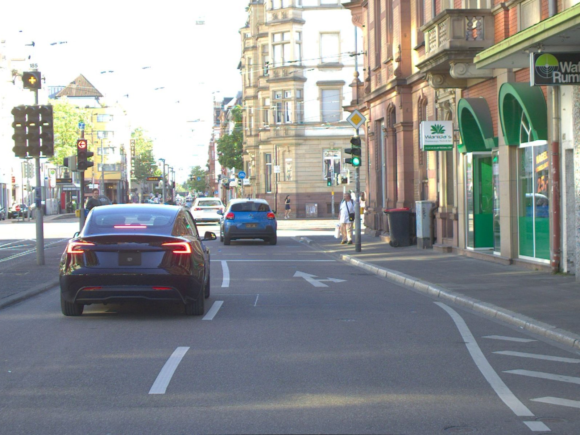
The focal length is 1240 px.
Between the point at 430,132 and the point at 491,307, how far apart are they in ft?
62.3

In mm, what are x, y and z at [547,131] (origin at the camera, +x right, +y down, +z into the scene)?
(4697, -1555, 22601)

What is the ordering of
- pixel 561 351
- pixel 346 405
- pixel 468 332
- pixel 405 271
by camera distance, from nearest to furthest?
pixel 346 405 < pixel 561 351 < pixel 468 332 < pixel 405 271

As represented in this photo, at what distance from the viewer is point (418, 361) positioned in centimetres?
1173

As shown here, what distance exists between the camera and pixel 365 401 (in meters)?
9.43

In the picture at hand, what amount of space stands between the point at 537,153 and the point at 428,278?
4.29 metres

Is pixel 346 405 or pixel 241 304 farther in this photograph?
pixel 241 304

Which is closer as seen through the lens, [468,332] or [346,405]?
[346,405]

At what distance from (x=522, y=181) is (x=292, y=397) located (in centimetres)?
1621

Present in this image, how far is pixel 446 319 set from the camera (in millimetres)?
15733

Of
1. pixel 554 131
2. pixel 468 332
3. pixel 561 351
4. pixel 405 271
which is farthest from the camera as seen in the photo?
pixel 405 271

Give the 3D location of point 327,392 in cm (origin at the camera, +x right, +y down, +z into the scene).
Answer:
(30, 137, 978)

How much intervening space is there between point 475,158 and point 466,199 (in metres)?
1.50

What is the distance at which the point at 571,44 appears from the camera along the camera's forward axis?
18.3m

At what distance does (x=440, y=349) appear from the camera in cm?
1272

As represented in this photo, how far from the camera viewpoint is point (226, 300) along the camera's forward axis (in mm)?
18755

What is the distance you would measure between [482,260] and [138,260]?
546 inches

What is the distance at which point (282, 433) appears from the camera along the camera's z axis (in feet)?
26.6

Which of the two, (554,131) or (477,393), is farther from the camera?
(554,131)

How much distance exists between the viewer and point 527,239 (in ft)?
82.1

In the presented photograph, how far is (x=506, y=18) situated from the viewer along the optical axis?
26.0 m

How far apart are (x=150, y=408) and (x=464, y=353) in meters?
4.18

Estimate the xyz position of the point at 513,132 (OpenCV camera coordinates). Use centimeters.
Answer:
(455, -171, 2518)
